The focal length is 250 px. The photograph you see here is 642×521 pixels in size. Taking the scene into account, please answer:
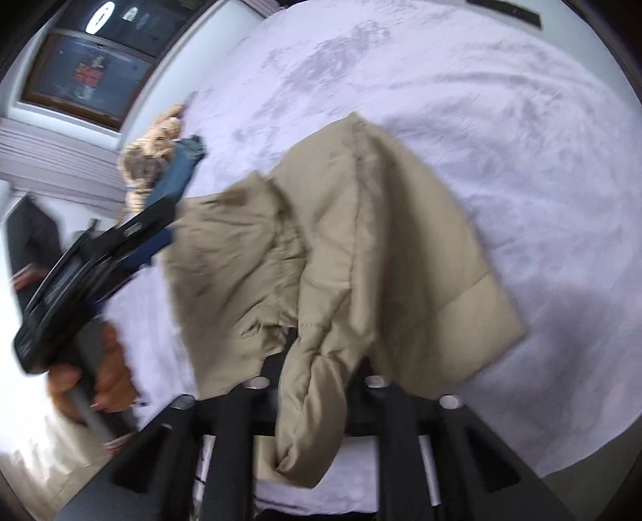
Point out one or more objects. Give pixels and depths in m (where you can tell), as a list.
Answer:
- window (84,67)
- jacket (361,249): 0.113 m

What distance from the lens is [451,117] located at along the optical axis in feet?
0.62

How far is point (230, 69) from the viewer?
0.77m

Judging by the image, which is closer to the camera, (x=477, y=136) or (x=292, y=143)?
(x=477, y=136)

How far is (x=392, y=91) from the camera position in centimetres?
24.2

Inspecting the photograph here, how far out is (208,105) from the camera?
2.524 ft

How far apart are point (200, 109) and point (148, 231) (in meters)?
1.06

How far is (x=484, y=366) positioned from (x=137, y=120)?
2.32 m

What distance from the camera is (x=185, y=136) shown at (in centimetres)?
84.9

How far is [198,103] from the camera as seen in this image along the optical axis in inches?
36.01

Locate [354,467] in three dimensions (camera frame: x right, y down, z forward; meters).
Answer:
(0.040, 0.191, 0.185)

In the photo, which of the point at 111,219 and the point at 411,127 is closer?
the point at 411,127

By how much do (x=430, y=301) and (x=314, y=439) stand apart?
4.95 inches

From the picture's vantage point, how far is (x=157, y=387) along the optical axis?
1.782 ft

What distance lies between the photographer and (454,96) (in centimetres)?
18.7

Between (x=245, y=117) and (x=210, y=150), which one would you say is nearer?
(x=245, y=117)

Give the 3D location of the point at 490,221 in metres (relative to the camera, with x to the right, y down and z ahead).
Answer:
(0.144, -0.042, 0.161)

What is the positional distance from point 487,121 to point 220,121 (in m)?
0.71
